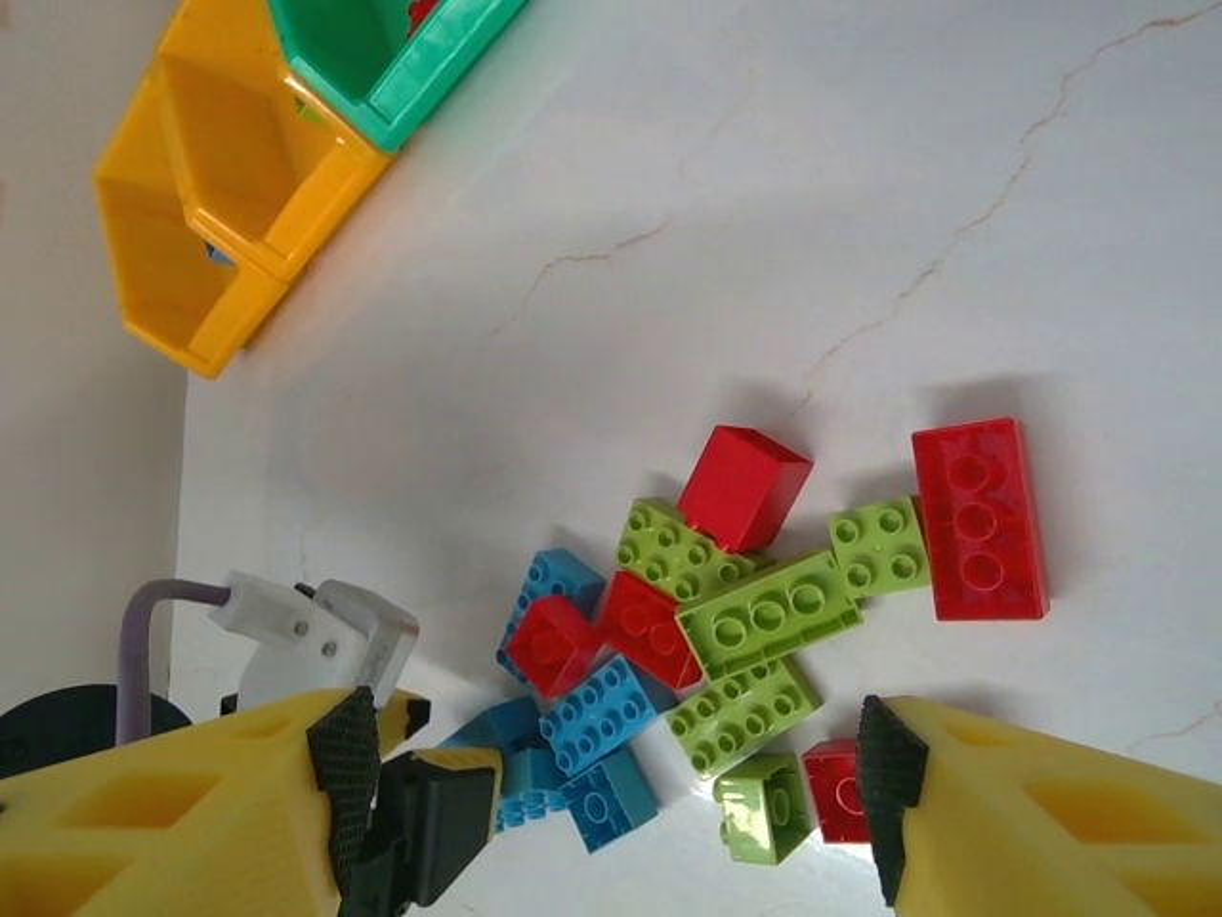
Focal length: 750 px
Input: From the camera's view, the blue lego at (617,702) is not on which side of the red lego at (978,507): left or right?
Output: right
Input: From the camera's view, to catch the blue lego at (617,702) before it topples sideways into the red lego at (978,507), put the support on its right or left side?
Output: right
Input: If a banner gradually covered the image from the top down, which of the blue lego at (617,702) or the red lego at (978,507) would be hidden first?
Output: the red lego
